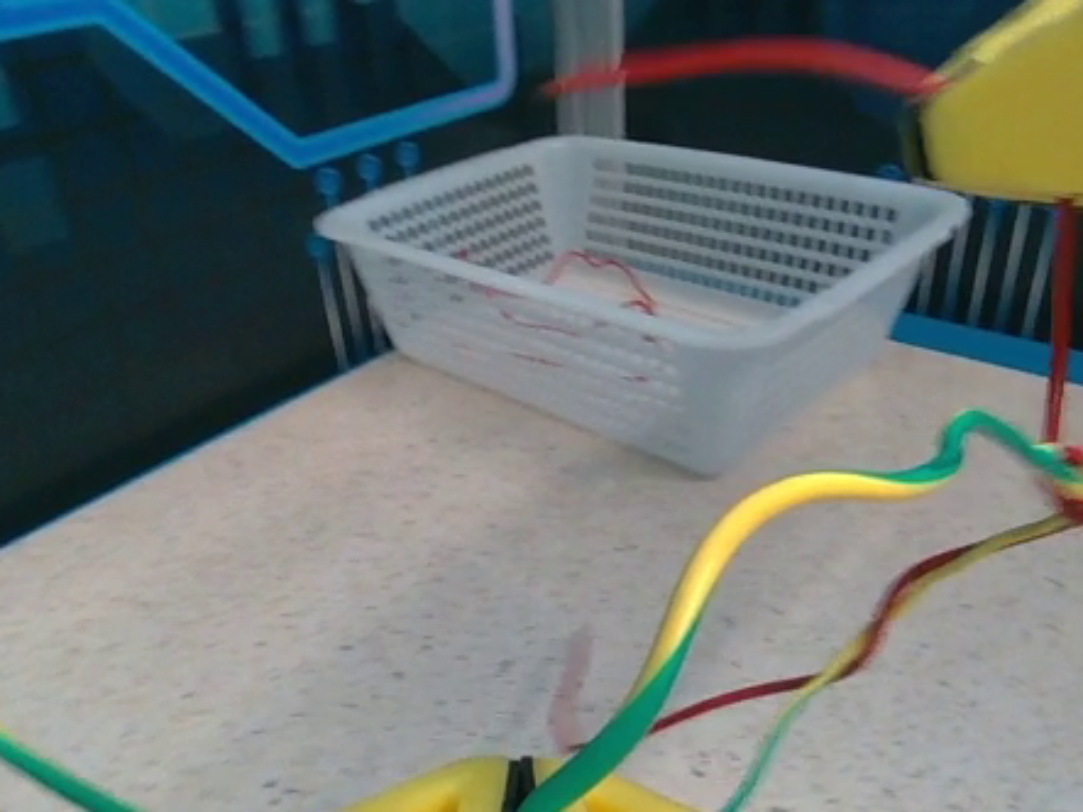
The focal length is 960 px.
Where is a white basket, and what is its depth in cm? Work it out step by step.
Position in the image: (776, 270)
Endpoints: (353, 259), (884, 340)
Apparent size = sqrt((884 - 353)^2 + (340 - 259)^2) = 537 px
True size ≈ 34.0 cm
Distance from the camera = focal length * true size / apparent size = 960 * 34.0 / 537 = 60.8 cm
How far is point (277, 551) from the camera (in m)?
0.500
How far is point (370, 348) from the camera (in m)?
0.720
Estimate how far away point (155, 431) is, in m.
0.605
